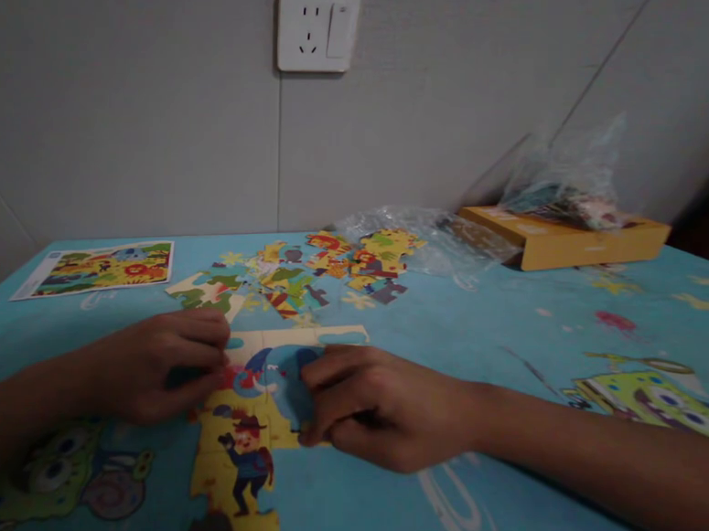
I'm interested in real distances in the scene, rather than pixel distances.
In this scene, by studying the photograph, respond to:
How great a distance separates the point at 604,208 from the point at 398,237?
10.55 inches

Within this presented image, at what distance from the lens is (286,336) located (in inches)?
11.23

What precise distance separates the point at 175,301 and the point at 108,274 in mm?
120

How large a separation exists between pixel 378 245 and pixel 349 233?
0.185ft

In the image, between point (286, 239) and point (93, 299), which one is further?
point (286, 239)

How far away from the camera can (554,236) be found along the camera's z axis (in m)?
0.46

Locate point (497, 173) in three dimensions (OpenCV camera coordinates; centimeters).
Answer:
(21.5, -19.3, 51.0)

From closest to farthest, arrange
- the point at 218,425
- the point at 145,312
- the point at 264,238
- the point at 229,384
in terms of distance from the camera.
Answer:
the point at 218,425, the point at 229,384, the point at 145,312, the point at 264,238

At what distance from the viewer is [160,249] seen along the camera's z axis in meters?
0.37

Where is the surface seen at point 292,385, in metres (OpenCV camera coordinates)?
(-0.052, 0.130, 0.244)

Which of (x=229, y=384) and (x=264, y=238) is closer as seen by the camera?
(x=229, y=384)

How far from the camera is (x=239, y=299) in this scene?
1.036ft

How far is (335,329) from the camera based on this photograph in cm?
30.7

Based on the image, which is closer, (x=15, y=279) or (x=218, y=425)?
(x=218, y=425)

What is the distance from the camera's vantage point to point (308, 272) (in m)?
0.38

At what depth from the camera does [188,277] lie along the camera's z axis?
1.074 ft

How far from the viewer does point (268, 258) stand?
397 mm

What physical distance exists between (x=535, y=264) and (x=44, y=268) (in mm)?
675

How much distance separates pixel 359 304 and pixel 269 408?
6.49 inches

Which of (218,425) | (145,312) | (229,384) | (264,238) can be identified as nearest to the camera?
(218,425)

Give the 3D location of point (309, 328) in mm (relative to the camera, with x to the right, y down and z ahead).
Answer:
(-48, 86, 302)

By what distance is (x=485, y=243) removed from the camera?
46.6 cm

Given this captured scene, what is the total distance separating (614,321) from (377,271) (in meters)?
0.24
